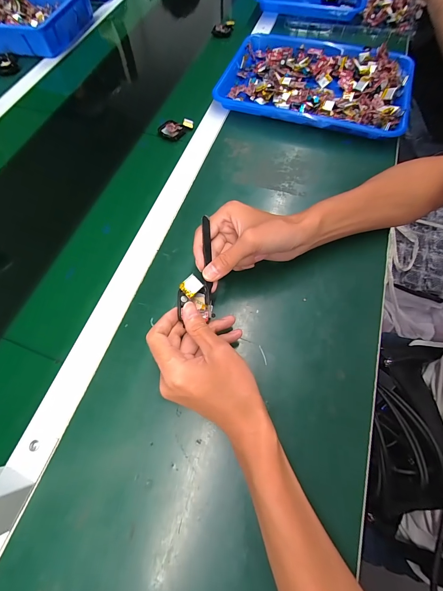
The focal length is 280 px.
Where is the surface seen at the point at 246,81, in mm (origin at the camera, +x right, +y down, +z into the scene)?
(47, -425, 519)

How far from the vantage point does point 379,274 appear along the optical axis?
37.5 cm

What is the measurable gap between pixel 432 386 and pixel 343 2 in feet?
2.74

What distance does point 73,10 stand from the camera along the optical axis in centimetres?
59.0

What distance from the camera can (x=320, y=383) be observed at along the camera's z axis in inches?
12.62

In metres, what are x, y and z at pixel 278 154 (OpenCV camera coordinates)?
(0.094, -0.241, 0.458)

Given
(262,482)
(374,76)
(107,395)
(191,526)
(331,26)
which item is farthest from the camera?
(331,26)

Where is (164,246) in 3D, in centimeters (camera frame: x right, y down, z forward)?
(-8.3, -7.2, 38.6)

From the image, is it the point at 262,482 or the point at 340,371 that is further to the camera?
the point at 340,371

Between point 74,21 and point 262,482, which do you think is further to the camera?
point 74,21

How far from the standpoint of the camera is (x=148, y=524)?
27.1cm

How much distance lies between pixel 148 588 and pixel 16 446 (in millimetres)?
183

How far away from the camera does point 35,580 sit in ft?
0.83

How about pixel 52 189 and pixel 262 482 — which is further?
pixel 52 189

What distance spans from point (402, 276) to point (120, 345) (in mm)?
666

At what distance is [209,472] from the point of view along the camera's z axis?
286 mm

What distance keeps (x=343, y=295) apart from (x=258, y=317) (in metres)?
0.11

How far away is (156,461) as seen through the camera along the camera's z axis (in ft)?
0.95

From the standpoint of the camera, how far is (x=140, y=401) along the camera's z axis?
307mm

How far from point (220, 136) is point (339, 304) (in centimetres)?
34.6

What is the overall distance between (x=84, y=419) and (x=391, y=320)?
0.68 m

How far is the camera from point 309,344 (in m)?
0.34

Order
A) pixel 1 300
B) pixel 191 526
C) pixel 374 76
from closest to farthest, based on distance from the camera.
1. pixel 191 526
2. pixel 374 76
3. pixel 1 300
